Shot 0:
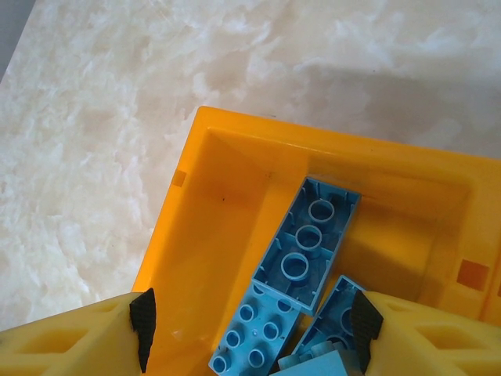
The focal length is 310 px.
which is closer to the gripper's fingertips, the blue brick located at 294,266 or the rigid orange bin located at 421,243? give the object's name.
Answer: the blue brick
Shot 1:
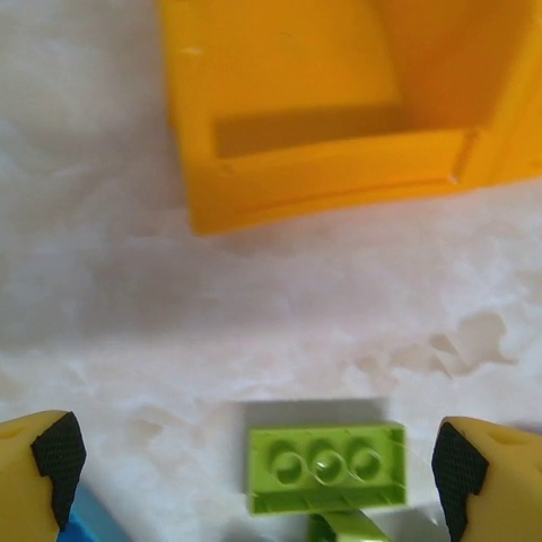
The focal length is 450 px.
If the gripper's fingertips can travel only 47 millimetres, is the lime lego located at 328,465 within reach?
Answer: no
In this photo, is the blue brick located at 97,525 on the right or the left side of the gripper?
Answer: left
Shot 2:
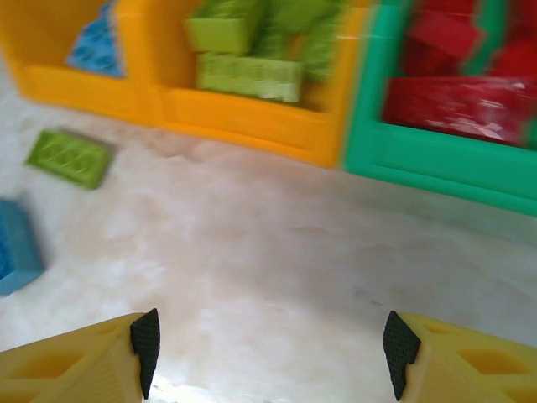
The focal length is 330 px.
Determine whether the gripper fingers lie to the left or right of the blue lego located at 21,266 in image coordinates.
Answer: right
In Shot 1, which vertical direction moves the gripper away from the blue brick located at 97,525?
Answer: up
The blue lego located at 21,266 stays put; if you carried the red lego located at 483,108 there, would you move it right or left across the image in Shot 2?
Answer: left
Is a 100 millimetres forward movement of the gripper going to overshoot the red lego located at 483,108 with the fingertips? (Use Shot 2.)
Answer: yes
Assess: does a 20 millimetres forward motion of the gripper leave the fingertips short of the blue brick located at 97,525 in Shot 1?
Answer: yes
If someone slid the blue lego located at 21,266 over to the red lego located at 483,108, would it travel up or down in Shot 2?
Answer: up
